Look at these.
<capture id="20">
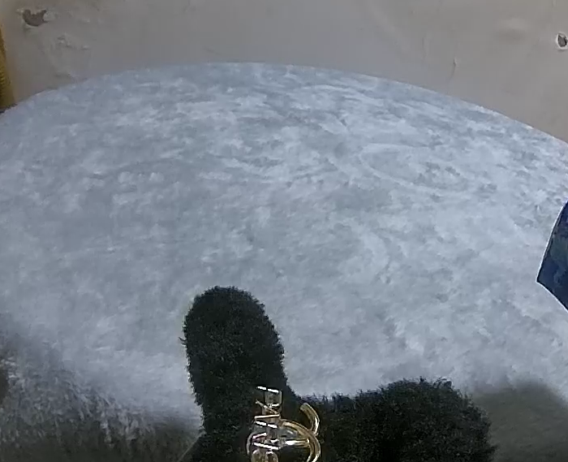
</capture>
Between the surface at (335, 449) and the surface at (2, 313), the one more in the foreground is the surface at (335, 449).
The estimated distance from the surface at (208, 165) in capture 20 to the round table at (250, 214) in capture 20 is three inches.
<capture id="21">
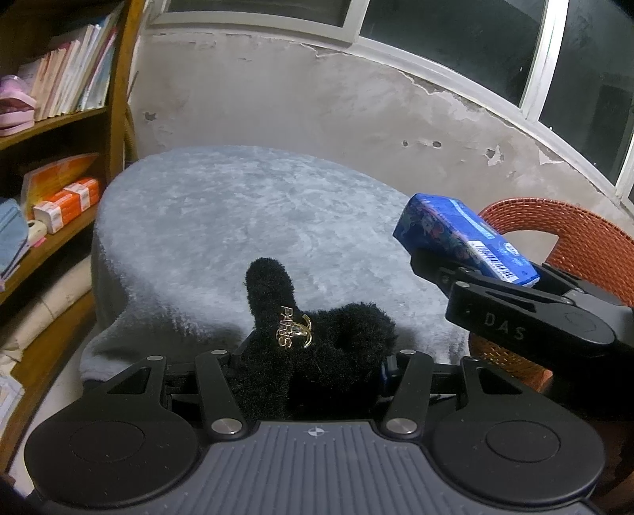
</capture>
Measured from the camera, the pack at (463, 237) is six inches away.
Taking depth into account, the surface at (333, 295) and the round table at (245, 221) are six inches apart.
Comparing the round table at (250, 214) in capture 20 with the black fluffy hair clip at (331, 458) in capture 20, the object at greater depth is the round table.
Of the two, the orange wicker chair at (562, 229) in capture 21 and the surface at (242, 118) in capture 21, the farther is the surface at (242, 118) in capture 21.
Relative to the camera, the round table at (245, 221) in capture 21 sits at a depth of fourteen inches.
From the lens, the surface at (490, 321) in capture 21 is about five inches away.
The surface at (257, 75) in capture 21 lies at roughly thirty-four inches from the camera.
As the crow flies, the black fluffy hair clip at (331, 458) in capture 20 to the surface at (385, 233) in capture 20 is ten inches.
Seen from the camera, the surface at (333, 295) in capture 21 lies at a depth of eleven inches.
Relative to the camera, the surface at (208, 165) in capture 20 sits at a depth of seventeen inches.
